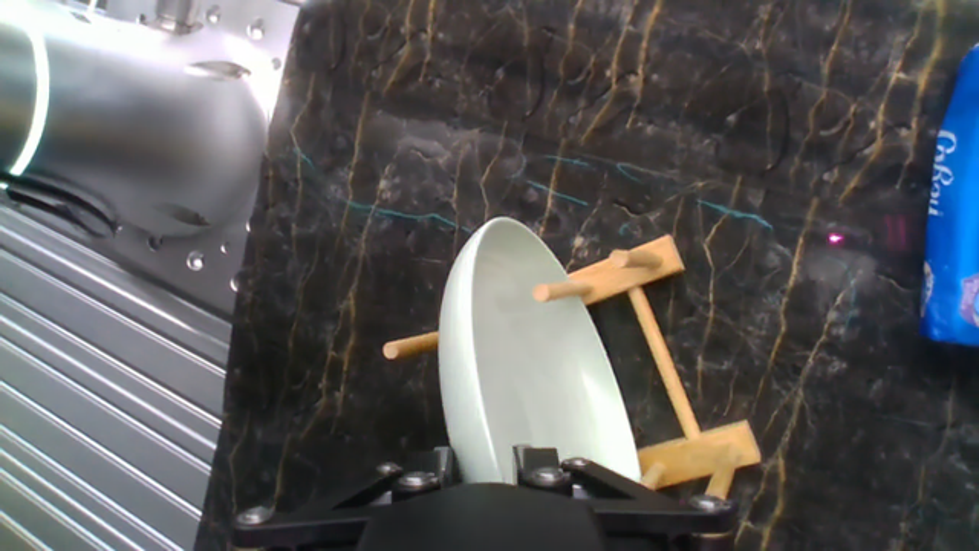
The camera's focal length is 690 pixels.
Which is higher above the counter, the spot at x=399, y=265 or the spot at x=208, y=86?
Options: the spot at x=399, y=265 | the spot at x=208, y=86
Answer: the spot at x=208, y=86
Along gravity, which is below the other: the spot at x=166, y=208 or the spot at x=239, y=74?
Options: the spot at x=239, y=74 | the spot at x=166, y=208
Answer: the spot at x=239, y=74
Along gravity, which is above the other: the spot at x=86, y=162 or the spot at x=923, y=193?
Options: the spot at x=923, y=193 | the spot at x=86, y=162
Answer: the spot at x=86, y=162
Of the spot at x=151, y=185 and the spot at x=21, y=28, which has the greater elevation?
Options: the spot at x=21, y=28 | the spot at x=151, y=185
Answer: the spot at x=21, y=28
